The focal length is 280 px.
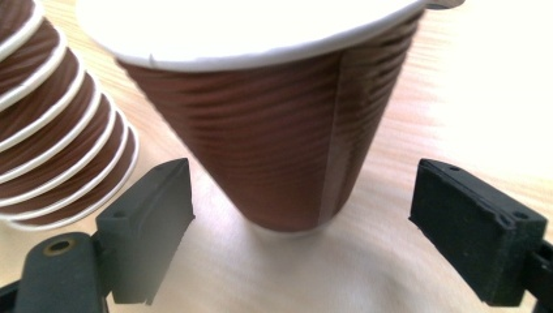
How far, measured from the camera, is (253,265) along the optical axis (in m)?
0.13

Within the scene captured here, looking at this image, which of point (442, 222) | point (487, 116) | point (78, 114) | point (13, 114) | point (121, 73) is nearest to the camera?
point (442, 222)

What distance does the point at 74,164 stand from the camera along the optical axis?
14.2 centimetres

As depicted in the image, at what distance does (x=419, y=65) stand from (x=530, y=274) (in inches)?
7.06

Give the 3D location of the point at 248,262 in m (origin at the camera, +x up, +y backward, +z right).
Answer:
(-0.051, -0.135, -0.013)

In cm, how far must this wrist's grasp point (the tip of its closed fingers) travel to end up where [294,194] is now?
1.5

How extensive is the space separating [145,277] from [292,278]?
7.5 cm

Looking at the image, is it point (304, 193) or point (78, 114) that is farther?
point (78, 114)

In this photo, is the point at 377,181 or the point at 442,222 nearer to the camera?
the point at 442,222

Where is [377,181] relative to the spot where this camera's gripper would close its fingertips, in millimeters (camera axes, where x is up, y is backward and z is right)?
(-7, -41, 46)

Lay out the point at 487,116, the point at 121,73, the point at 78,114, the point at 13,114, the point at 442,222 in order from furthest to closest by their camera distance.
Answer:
the point at 121,73, the point at 487,116, the point at 78,114, the point at 13,114, the point at 442,222

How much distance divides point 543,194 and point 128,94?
0.28m

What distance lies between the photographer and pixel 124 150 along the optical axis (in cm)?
17.2

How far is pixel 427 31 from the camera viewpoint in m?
0.23

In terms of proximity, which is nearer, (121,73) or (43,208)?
(43,208)

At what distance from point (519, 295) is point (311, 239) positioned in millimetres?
82

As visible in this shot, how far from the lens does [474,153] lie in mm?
157

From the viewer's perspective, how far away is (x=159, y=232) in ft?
0.25

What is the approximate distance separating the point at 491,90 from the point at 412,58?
57 mm

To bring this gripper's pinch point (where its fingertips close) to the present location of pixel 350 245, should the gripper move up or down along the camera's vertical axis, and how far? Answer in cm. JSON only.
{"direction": "down", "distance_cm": 3.6}

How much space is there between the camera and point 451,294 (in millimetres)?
117

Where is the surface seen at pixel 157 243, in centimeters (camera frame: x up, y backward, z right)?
(-2.3, -7.6, -3.2)

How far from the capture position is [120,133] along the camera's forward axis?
17.1cm

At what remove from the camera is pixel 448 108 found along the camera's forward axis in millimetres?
179

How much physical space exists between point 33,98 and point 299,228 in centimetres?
12.9

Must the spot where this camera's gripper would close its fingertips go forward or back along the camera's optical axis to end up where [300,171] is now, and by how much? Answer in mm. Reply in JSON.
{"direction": "back", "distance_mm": 28}

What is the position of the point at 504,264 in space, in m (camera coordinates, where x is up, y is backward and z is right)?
(-0.025, -0.064, 0.052)
